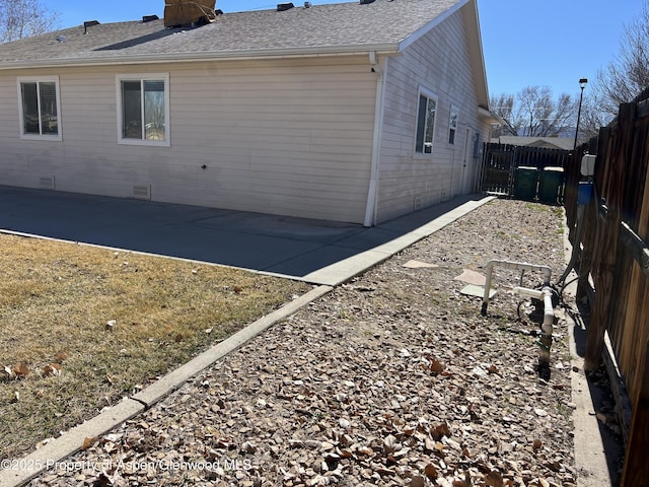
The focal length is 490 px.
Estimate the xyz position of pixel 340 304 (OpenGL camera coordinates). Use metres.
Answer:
(0.15, -0.60, -4.73)

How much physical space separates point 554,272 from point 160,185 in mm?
8504

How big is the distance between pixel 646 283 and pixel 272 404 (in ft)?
7.09

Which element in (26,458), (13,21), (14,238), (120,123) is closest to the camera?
(26,458)

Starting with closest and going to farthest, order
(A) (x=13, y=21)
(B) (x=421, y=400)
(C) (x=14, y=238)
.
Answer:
(B) (x=421, y=400)
(C) (x=14, y=238)
(A) (x=13, y=21)

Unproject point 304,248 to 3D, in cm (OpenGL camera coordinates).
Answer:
(-29, -7, -703)

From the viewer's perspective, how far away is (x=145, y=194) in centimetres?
1144

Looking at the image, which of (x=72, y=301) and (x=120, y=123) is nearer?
(x=72, y=301)

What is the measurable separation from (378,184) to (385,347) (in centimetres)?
573

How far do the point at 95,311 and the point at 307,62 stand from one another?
6.71 m

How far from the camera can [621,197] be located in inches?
130

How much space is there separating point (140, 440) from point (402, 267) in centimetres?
440

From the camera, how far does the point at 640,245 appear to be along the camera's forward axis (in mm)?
2711

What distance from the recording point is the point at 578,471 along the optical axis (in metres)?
2.42

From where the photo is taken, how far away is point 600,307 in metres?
3.33

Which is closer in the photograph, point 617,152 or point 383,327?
point 617,152

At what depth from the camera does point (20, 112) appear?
1270 centimetres

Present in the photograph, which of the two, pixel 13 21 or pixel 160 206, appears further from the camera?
pixel 13 21

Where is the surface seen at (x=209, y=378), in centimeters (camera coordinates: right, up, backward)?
(-74, -87, -314)

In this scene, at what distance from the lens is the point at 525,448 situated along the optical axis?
8.51 ft

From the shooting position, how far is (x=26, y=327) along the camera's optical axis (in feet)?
12.2

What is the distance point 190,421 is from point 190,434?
0.13 meters

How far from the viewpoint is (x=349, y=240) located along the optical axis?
25.3 ft
